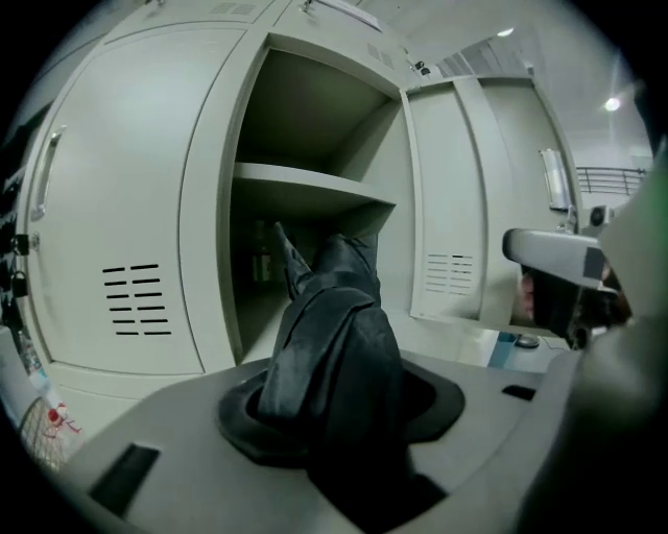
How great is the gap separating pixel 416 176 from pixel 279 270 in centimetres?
44.4

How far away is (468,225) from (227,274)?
29.4 cm

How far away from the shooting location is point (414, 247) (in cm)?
23.8

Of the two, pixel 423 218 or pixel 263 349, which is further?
pixel 423 218

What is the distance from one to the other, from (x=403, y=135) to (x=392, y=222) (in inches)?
6.58

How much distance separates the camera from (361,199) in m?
0.254

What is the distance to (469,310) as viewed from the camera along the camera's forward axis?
7.39 inches

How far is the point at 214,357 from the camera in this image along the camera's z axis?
0.348ft

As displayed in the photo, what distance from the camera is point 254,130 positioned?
31.3cm

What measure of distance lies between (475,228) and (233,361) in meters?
0.322

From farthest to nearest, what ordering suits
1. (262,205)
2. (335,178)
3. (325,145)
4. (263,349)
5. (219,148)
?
(325,145), (262,205), (335,178), (263,349), (219,148)

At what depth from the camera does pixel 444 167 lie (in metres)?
0.187

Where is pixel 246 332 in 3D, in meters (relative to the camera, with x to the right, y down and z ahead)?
(-0.113, 0.082, 0.178)

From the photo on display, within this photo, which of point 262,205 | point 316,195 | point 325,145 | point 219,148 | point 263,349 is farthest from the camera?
point 325,145

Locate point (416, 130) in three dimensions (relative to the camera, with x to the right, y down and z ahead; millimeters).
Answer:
(139, -235, 201)

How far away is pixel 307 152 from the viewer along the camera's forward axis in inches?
18.19

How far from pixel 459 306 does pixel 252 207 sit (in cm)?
40.0

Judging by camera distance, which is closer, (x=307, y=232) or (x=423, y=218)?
(x=423, y=218)

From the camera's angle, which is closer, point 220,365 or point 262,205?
point 220,365

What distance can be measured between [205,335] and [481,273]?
0.322m

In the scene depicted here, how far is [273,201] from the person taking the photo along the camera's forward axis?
0.830ft

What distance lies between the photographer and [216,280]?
0.347 feet

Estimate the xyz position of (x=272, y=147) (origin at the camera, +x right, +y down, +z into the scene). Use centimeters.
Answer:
(-19.9, -38.4, 41.1)
